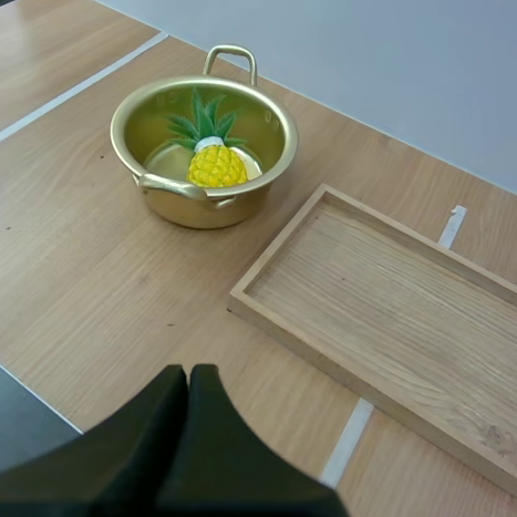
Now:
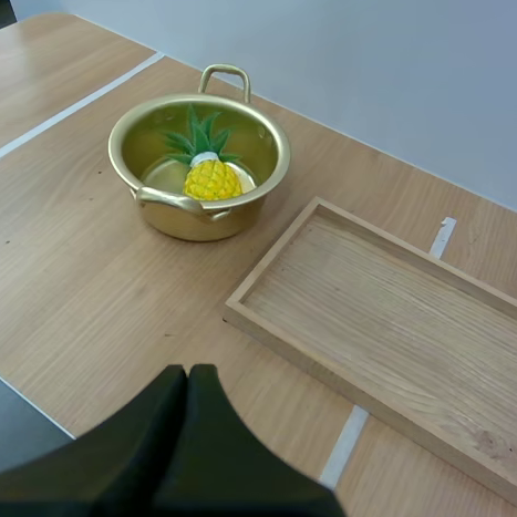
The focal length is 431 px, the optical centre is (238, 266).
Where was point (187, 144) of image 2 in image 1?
[191, 128]
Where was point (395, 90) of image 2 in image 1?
[407, 73]
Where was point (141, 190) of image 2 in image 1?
[143, 177]
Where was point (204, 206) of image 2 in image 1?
[208, 193]
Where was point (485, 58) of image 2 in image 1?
[503, 39]
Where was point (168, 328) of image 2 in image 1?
[171, 317]
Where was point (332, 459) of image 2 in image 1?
[336, 453]
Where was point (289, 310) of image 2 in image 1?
[294, 300]
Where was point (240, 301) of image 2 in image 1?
[245, 291]
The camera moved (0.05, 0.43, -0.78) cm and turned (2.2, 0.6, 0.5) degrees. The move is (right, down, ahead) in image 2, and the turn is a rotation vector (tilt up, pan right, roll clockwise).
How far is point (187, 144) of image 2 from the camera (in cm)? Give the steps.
Same point in image 1: (191, 128)
Lens distortion: small
Without the rotation = (191, 128) rotated by (-2.2, -0.6, -0.5) degrees = (186, 146)
Disparity in y = 146 - 144 = 2 px, too small to triangulate
Depth: about 43.8 cm
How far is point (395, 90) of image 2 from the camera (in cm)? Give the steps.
Same point in image 1: (407, 73)
Lens distortion: small
Without the rotation = (407, 73) rotated by (-2.2, -0.6, -0.5) degrees = (398, 92)
Disparity in x = 398 - 395 = 3 px, too small to triangulate
Depth: about 46.5 cm
